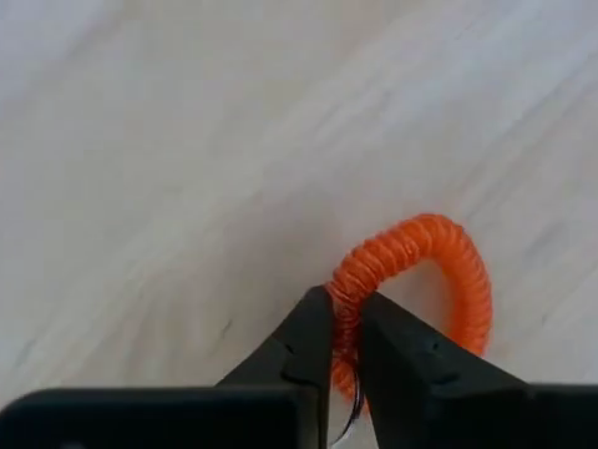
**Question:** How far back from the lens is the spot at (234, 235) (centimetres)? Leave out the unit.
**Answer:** 12.0

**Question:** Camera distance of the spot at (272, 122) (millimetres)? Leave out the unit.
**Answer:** 123

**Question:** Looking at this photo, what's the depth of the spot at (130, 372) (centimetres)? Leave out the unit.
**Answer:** 11.6

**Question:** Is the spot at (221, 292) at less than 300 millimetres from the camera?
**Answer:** yes

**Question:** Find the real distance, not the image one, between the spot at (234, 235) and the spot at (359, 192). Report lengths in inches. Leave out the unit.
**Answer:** 1.6

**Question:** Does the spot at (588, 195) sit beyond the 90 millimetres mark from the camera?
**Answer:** yes

